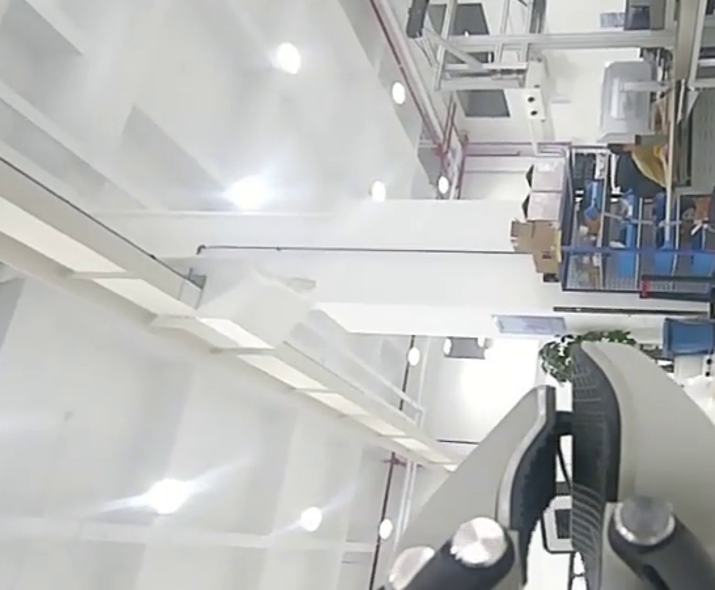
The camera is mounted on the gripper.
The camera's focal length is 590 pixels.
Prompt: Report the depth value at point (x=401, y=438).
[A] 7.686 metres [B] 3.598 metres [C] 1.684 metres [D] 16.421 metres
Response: A

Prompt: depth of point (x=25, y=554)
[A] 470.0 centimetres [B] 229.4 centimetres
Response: A

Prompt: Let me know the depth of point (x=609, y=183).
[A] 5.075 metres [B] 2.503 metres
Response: A

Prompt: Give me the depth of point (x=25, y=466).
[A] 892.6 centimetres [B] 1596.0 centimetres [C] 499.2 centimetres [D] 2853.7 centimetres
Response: C

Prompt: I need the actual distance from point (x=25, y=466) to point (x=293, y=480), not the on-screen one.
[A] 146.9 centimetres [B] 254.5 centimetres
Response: B

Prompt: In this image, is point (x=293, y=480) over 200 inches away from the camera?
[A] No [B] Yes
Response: B

